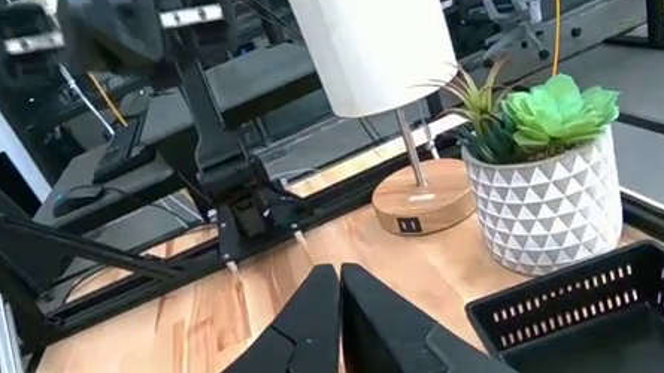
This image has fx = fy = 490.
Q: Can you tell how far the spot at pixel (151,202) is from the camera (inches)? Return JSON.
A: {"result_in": 41.5}
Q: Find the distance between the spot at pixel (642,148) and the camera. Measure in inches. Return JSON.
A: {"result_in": 91.0}
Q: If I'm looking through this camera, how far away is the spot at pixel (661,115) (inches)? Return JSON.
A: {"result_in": 98.6}
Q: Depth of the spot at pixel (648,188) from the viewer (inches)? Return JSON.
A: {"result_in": 80.8}
